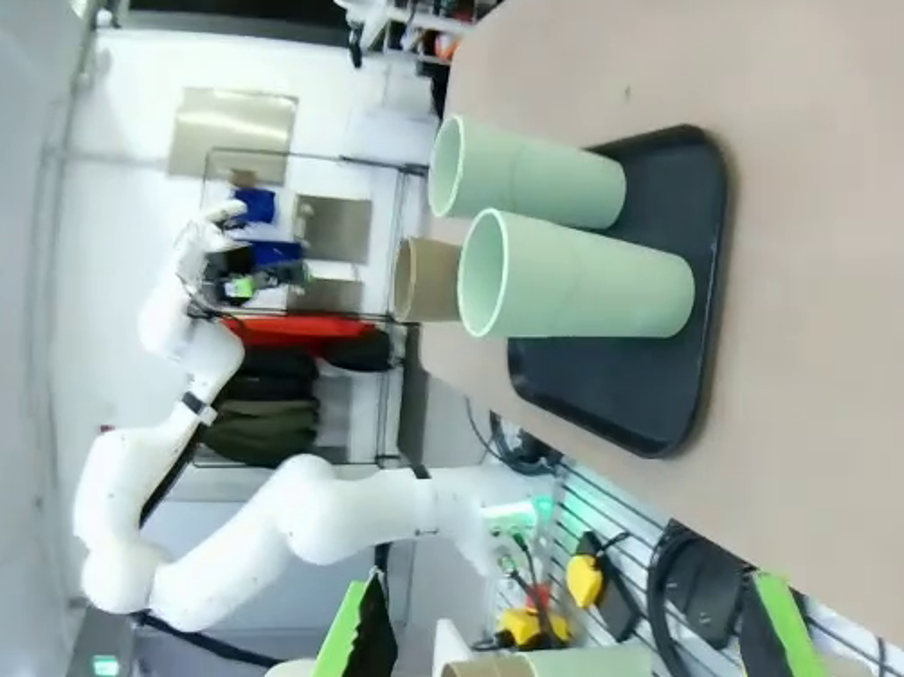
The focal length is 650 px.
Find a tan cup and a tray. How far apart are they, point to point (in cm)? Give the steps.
Tan cup: pixel (425, 274), depth ≈ 59.6 cm
Tray: pixel (632, 391), depth ≈ 55.1 cm
Gap in the image plane ≈ 21.8 cm
Depth gap = 59.6 - 55.1 = 4.5 cm
Total distance = √(gap in the image plane² + depth gap²) = √(21.8² + 4.5²) = 22.3 cm
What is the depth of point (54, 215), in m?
3.138
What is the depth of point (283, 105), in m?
3.702
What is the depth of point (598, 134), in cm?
60.3
